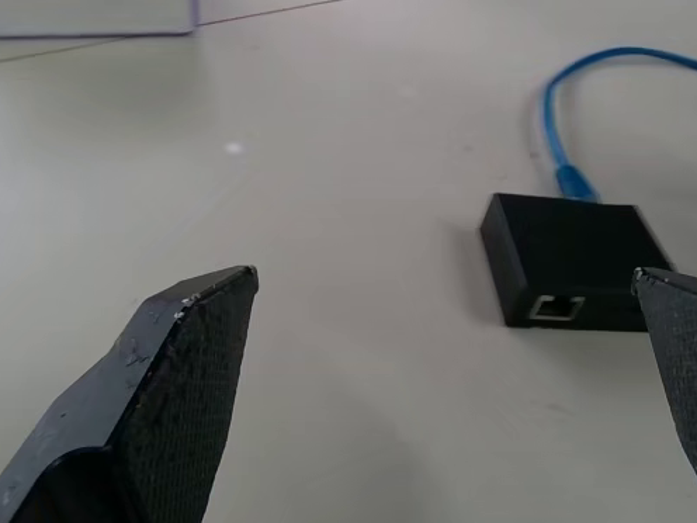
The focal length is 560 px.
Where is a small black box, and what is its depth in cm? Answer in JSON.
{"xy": [565, 256], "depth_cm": 17.0}
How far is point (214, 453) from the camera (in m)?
0.08
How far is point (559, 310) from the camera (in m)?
0.17
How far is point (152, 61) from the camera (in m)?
0.25
